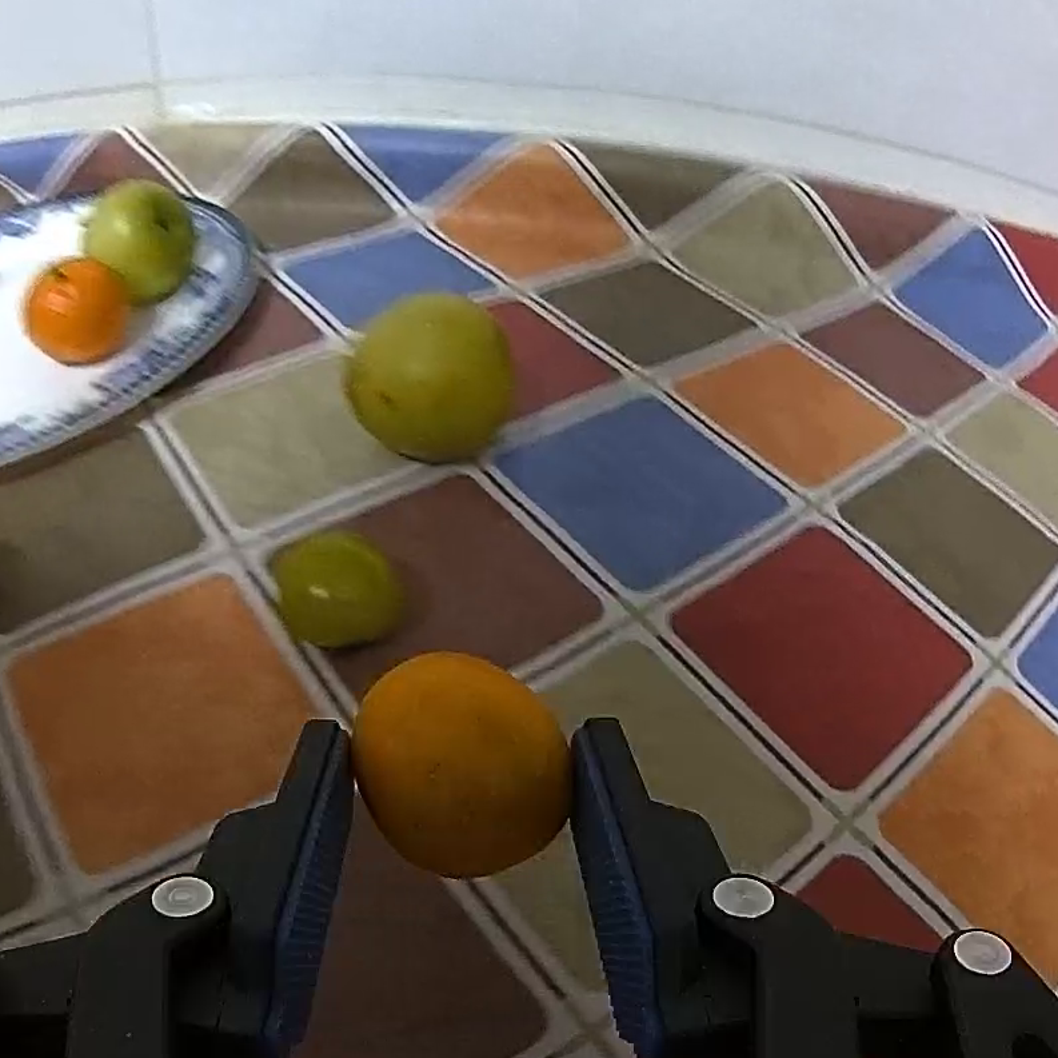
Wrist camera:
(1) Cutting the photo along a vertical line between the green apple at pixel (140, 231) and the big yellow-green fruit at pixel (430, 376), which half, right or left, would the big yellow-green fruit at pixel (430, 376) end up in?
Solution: Right.
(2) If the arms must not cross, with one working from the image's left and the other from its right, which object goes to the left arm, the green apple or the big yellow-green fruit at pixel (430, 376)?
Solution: The green apple.
